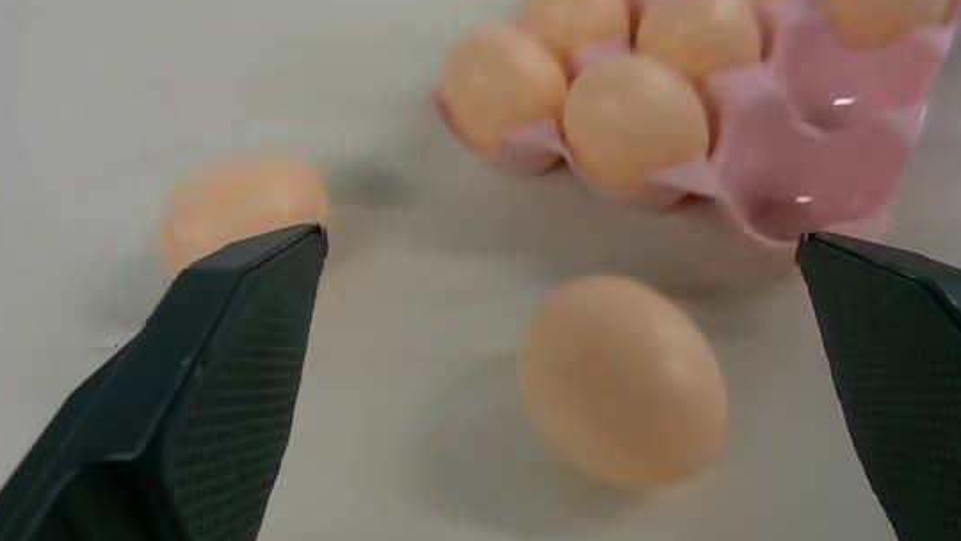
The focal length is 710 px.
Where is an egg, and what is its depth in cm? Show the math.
Position in the image: (244, 196)
Edge pixels: (163, 228), (321, 178)
Span in pixels = sqrt((321 - 163)^2 + (228 - 178)^2) = 166 px
Actual span ≈ 4.7 cm
Depth = focal length * actual span / span in pixels = 710 * 4.7 / 166 = 20.1 cm
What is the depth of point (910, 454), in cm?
7.4
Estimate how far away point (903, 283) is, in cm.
7.6
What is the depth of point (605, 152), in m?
0.219
